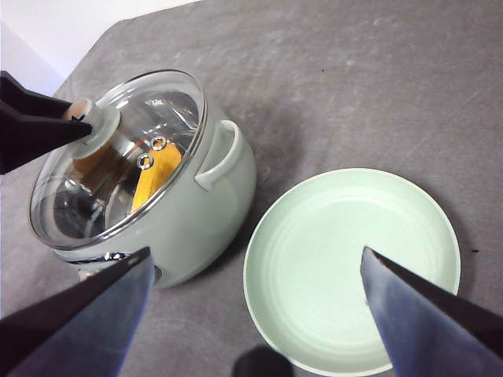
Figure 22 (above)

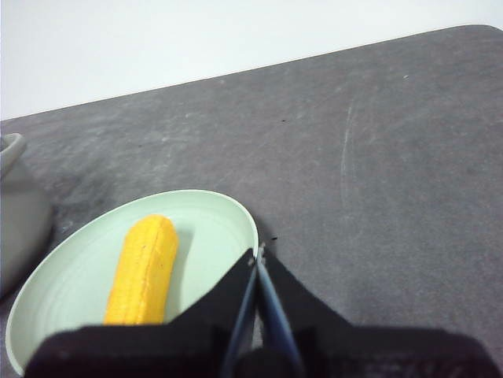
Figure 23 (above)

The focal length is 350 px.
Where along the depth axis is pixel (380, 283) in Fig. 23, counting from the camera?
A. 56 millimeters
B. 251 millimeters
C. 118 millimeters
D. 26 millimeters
B
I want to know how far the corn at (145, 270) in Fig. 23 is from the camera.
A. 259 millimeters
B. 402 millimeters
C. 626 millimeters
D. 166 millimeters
A
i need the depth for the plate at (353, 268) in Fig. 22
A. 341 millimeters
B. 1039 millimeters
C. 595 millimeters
A
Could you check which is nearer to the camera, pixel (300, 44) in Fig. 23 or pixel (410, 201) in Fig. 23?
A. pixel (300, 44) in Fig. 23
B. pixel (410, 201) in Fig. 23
B
